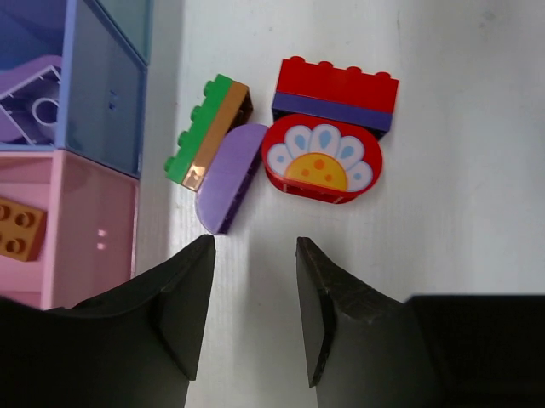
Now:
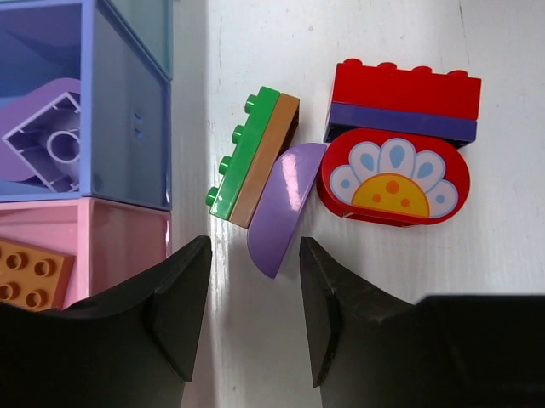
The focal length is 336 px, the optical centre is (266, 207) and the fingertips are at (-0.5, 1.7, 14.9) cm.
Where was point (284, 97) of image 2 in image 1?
[236, 84]
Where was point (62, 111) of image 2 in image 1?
[47, 82]
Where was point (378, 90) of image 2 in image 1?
[314, 83]
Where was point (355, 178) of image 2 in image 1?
[289, 154]
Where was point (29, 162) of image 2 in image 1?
[16, 123]
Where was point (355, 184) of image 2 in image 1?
[288, 160]
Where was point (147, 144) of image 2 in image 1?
[120, 118]
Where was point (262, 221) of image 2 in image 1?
[210, 187]
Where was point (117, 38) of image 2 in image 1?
[100, 26]
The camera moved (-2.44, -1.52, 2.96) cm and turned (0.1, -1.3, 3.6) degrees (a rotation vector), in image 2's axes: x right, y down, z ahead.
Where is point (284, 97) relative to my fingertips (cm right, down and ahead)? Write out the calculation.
Same point in image 1: (236, 84)
Lens distortion: small
With the camera's turn undone = (236, 84) rotated by (-0.1, 1.3, -3.6) degrees = (236, 87)
Disparity in x = 236 - 284 = -48 px
Pixels from centre = 236 - 266 = -30 px
Depth = (focal length · move right - pixels from centre · move ahead) / disparity = (336 · (-2.44) - (-30) · 2.96) / (-48) = (-819.84 - (-88.8)) / (-48) = -731.04 / (-48) = 15.2 cm
Right of the camera = (x - centre x) · depth / focal length = (284 - 266) · 15.2 / 336 = 0.8 cm
Down from the camera = (y - centre y) · depth / focal length = (97 - 207) · 15.2 / 336 = -5.0 cm
From the fingertips = (right, down, depth) - fingertips = (0.8, -5.0, 15.2) - (-0.5, 1.7, 14.9) = (1.3, -6.7, 0.3) cm
Would closing now pinch that exact spot? no
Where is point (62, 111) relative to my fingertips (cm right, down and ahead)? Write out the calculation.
Same point in image 1: (47, 82)
Lens distortion: too large to triangulate
Estimated depth ≈ 13.1 cm
Right of the camera ≈ -8.1 cm
Down from the camera ≈ -3.8 cm
From the fingertips = (right, down, depth) - fingertips = (-8.1, -3.8, 13.1) - (-0.5, 1.7, 14.9) = (-7.6, -5.5, -1.8) cm
Would closing now pinch that exact spot? no
